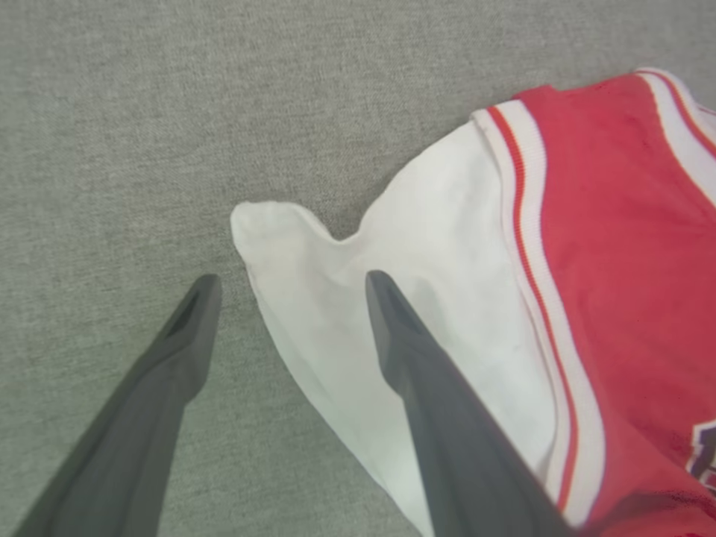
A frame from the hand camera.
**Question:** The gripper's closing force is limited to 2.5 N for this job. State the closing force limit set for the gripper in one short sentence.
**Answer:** The closing force limit is 2.5 N.

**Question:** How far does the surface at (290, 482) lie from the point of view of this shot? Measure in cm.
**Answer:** Around 12.7 cm.

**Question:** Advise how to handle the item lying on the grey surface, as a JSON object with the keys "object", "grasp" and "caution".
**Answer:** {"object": "red and white fabric item", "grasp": "pinch a raised fold or edge of the cloth between the fingers", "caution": "lift slowly so the soft cloth does not slip or snag"}

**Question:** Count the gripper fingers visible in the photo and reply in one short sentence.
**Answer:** There are two gripper fingers visible.

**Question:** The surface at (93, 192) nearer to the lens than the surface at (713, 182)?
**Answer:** Yes.

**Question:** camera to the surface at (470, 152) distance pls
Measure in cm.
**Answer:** Around 14.1 cm.

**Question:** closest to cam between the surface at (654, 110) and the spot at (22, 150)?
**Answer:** The spot at (22, 150).

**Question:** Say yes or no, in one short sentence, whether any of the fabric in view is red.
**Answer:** Yes, some of the fabric in view is red.

